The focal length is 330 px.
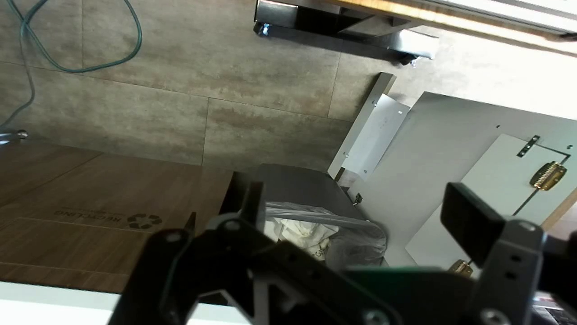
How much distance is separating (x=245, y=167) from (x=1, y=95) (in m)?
0.920

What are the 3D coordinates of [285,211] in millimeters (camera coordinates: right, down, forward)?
(-12, 118, 825)

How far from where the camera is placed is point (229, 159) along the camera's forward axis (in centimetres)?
133.2

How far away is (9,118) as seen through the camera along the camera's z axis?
4.013 feet

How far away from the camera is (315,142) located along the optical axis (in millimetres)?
1328

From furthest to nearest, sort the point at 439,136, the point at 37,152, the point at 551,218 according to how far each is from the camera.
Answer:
1. the point at 37,152
2. the point at 439,136
3. the point at 551,218

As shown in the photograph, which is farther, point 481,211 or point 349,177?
point 349,177

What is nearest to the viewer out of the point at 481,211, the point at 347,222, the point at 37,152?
the point at 481,211

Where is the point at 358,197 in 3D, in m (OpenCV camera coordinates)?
(0.239, 0.120, 1.167)

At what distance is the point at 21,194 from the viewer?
0.837 m

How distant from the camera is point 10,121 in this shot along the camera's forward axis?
1232 mm

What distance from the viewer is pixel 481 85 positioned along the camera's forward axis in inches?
51.08

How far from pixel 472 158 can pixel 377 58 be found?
2.015ft

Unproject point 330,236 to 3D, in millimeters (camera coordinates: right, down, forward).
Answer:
(125, 228, 1038)

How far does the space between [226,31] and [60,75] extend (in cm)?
62.5

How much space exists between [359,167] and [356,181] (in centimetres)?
6.3

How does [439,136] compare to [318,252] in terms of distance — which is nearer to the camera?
[439,136]

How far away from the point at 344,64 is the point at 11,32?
116.5 cm

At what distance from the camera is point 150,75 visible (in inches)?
47.76

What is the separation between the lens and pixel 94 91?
1224mm

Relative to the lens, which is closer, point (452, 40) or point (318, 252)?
point (318, 252)

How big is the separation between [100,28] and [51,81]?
0.274m

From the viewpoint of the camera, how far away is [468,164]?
0.759m
